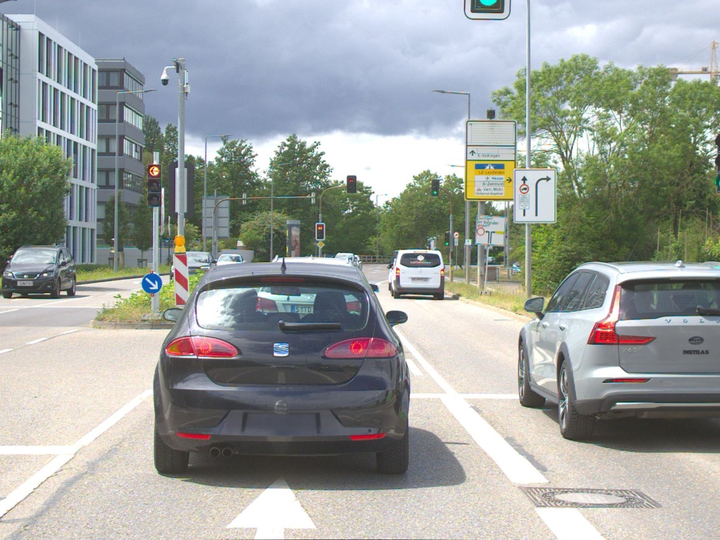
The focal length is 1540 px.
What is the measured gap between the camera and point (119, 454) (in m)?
11.7

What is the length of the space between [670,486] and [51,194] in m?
51.3

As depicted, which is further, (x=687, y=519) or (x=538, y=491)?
(x=538, y=491)

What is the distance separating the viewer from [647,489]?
33.5ft

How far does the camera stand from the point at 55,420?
13.9m

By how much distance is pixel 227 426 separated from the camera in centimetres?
960

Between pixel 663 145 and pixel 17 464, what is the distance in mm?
70427

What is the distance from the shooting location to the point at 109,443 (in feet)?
39.9

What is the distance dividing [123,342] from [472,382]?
29.2 feet

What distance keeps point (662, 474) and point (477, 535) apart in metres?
2.99

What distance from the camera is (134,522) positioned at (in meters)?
8.67

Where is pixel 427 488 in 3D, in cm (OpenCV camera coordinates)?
(44, 142, 1011)

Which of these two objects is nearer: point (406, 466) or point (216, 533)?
point (216, 533)

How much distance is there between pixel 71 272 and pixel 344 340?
136 feet

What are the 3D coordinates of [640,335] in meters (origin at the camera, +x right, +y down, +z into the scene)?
(2.15, 0.49, 11.85)

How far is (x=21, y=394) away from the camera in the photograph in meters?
16.3

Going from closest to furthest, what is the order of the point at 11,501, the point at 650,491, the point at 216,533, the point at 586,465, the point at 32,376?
the point at 216,533, the point at 11,501, the point at 650,491, the point at 586,465, the point at 32,376

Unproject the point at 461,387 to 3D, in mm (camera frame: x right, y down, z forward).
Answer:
(1177, 1360, 18005)

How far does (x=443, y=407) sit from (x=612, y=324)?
12.6 feet

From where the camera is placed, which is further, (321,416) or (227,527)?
(321,416)

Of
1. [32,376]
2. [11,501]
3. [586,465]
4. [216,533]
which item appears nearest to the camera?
[216,533]

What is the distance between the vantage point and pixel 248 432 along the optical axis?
30.9 feet

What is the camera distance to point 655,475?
426 inches
